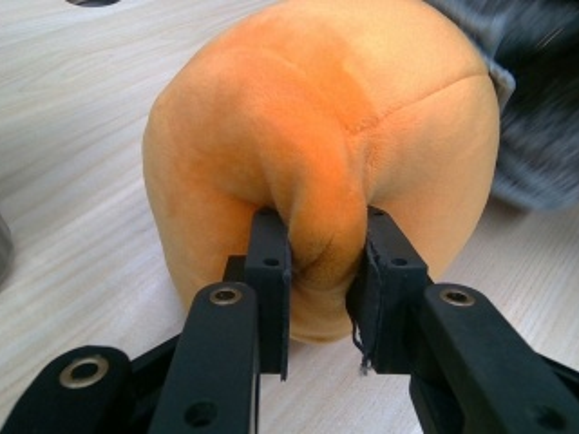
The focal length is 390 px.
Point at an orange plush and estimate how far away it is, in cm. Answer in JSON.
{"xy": [324, 114], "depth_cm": 8.5}
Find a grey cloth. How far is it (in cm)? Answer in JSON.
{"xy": [576, 127], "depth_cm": 16.1}
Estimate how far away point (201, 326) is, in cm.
6.4
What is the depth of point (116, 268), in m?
0.177
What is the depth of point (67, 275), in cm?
17.3
